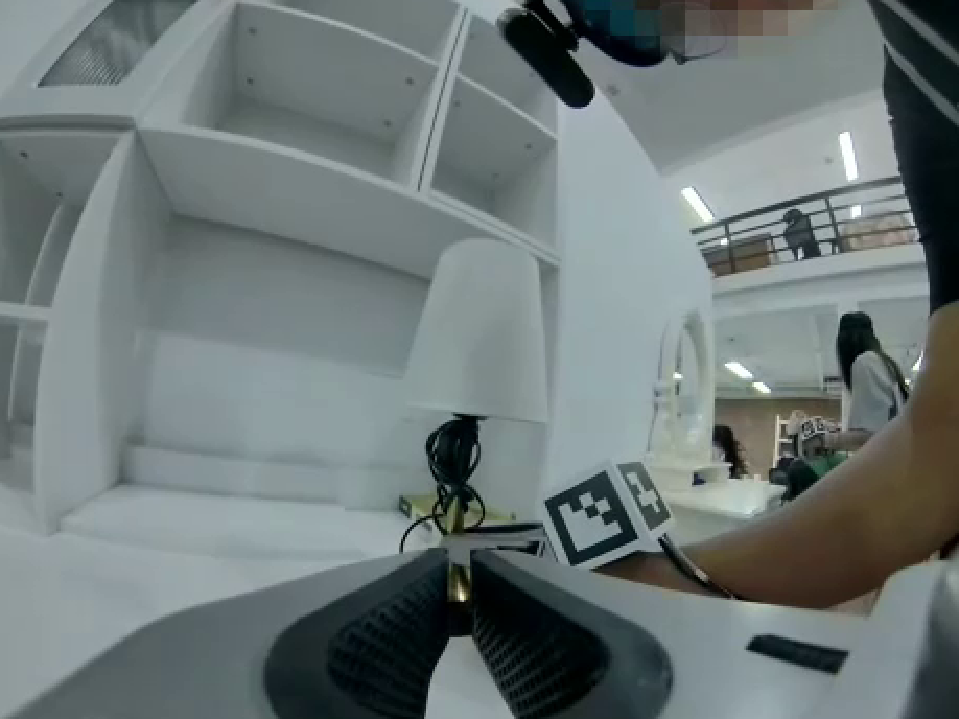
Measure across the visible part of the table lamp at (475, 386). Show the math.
Real size ≈ 12.5 cm
Edge pixels: (406, 386), (546, 386)
Size in pixels = 546 − 406 = 140 px
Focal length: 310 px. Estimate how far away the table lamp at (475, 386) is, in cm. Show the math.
Distance from the camera = focal length × real size / size in pixels = 310 × 12.5 / 140 = 27.7 cm
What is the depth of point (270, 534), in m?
0.385
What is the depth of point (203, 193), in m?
0.362
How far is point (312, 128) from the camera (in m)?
0.522
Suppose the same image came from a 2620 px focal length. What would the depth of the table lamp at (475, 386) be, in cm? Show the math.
Distance from the camera = focal length × real size / size in pixels = 2620 × 12.5 / 140 = 233.9 cm
